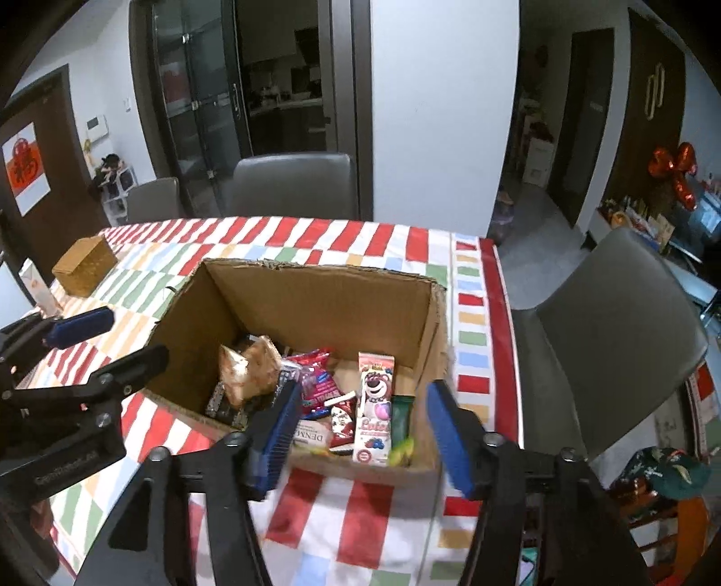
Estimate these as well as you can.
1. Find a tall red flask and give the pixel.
not found
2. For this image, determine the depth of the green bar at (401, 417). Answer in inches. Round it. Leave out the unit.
11
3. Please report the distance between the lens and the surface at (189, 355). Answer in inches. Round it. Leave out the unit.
9
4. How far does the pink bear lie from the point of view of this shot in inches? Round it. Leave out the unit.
10
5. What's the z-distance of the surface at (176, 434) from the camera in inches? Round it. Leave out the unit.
11
